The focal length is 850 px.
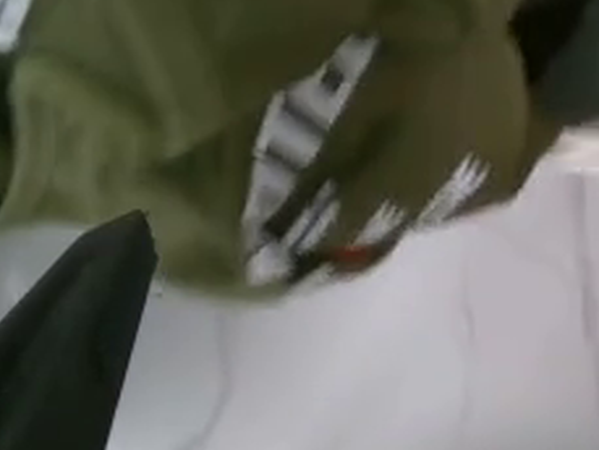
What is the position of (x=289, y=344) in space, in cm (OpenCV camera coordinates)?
(-0.7, 9.9, 70.6)

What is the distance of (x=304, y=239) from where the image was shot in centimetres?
23.5

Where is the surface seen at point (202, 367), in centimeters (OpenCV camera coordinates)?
(-7.4, 11.3, 68.2)

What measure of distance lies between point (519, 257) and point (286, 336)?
240 millimetres

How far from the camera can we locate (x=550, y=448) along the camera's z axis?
0.809 meters

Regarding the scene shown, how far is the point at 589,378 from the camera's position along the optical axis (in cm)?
82.0

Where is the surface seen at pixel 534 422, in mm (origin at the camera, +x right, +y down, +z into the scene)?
(229, 192, 799)

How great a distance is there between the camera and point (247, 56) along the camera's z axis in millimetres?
176

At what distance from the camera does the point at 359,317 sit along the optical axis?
728 millimetres

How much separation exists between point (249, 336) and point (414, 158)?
489mm

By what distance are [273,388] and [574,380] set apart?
0.314m

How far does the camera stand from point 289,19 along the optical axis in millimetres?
175

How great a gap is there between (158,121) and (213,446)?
54.2 centimetres

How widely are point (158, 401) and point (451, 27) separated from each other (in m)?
0.519

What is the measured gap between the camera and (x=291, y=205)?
0.234 metres

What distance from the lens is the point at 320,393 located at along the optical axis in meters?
0.717

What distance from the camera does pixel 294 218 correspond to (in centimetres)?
23.4

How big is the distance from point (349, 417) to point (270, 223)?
1.720 feet
